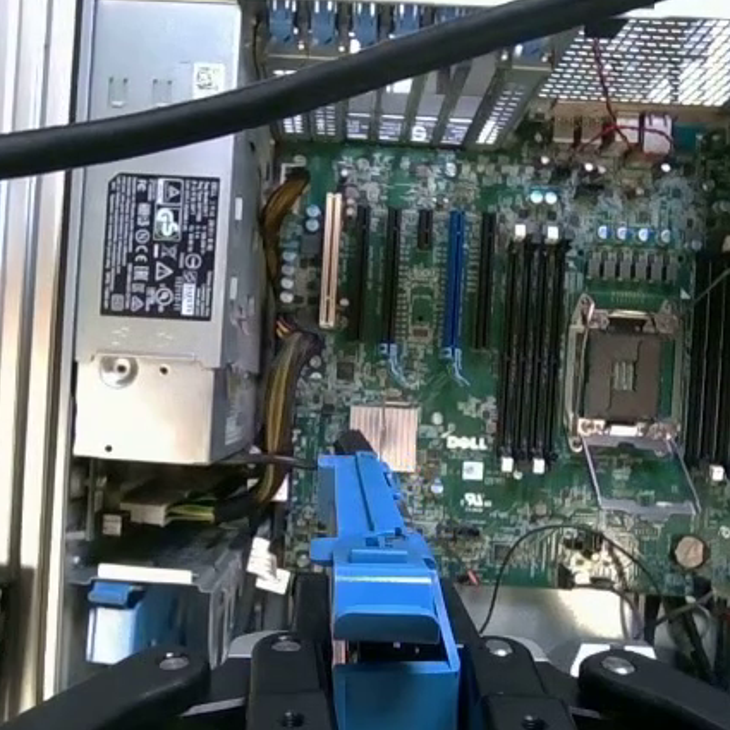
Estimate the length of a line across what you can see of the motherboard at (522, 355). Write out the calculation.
Real size ≈ 30.1 cm
Opposite edges: (518, 582), (527, 128)
Size in pixels = √((527 - 518)² + (582 - 128)²) = 454 px
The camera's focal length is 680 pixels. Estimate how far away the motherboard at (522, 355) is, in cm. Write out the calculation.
Depth = focal length · real size / size in pixels = 680 · 30.1 / 454 = 45.1 cm
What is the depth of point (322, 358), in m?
0.450
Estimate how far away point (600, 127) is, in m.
0.429
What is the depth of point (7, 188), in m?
0.474
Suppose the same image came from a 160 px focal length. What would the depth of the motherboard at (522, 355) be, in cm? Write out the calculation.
Depth = focal length · real size / size in pixels = 160 · 30.1 / 454 = 10.6 cm
